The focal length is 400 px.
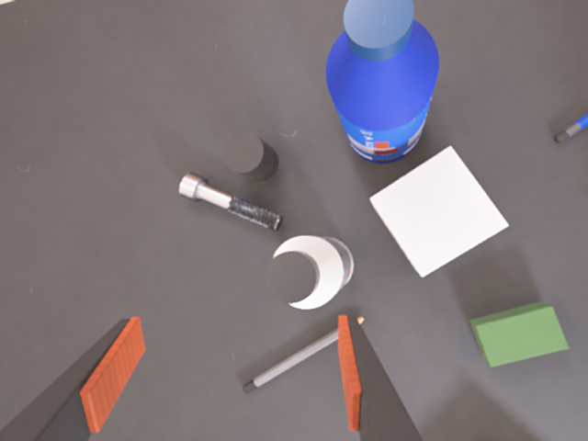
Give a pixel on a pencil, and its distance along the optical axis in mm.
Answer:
(293, 360), 349 mm

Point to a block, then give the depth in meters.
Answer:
(518, 333), 0.294 meters

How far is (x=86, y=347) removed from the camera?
40.6 centimetres

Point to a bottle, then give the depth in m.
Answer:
(306, 273), 0.225 m

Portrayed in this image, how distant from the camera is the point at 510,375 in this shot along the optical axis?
31.5 cm

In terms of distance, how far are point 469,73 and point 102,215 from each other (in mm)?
370

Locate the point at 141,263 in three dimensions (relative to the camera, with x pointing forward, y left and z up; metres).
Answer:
(0.396, 0.151, -0.042)

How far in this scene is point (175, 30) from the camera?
0.400m

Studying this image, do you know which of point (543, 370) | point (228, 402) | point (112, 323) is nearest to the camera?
point (543, 370)

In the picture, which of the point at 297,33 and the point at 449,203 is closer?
the point at 449,203

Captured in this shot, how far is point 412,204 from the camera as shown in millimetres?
277

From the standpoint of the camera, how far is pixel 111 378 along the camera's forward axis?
10.5cm

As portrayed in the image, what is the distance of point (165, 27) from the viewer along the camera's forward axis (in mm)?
403

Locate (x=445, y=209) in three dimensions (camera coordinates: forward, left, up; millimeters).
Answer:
(272, -103, 7)

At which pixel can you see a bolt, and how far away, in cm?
(227, 201), 35.7 cm

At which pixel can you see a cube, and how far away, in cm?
[437,211], 27.3 cm

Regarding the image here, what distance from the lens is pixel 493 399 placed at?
31.7 centimetres

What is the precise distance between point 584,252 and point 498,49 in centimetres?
17.6

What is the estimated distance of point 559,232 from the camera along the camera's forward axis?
312 millimetres

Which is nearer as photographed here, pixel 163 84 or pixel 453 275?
pixel 453 275

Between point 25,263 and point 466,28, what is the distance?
48.9 centimetres

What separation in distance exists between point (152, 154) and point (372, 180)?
0.715 feet
